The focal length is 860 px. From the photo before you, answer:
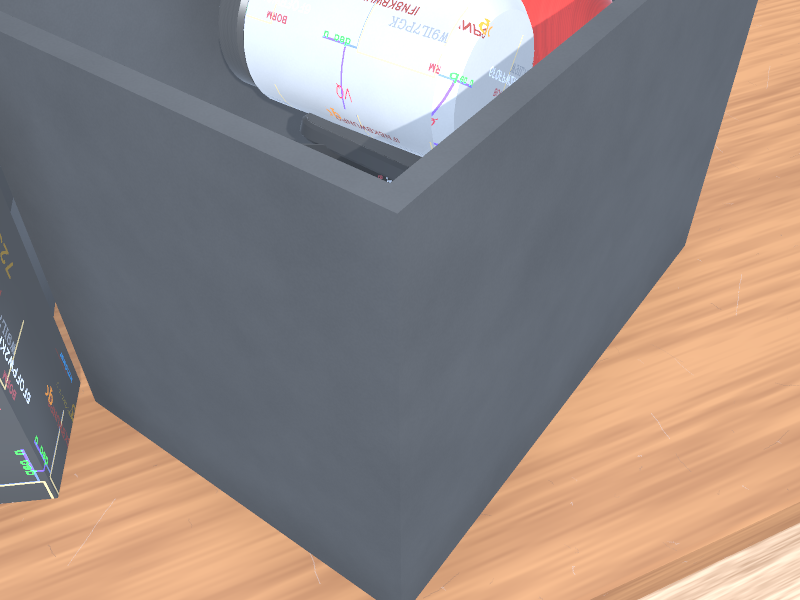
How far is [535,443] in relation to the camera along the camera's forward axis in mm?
431

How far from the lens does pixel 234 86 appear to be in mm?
426

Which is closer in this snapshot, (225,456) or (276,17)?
(276,17)

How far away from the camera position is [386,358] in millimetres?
255

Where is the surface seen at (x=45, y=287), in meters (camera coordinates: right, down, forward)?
(-0.202, -0.007, 0.489)

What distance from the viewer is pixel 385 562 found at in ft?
1.125

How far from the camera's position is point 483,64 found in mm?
322

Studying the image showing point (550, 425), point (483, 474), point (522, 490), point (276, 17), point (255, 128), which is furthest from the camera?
point (550, 425)

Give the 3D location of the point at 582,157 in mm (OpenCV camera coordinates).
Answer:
(66, -51, 309)

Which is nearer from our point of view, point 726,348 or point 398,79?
point 398,79

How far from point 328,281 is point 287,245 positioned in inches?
0.64

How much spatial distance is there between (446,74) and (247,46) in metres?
0.097

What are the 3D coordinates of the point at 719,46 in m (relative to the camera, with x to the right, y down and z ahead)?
(0.150, -0.119, 0.402)

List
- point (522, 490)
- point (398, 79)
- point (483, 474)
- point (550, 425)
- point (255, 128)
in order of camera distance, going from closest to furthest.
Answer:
1. point (255, 128)
2. point (398, 79)
3. point (483, 474)
4. point (522, 490)
5. point (550, 425)

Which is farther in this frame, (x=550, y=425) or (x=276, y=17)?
(x=550, y=425)

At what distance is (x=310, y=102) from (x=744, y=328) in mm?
283

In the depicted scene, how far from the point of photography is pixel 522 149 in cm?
26.1

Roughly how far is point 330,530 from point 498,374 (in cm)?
9.8

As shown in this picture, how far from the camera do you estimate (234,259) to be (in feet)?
0.904

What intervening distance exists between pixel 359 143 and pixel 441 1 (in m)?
0.069

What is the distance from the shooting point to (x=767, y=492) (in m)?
0.410

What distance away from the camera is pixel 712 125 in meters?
0.460

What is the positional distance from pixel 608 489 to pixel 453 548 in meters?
0.082
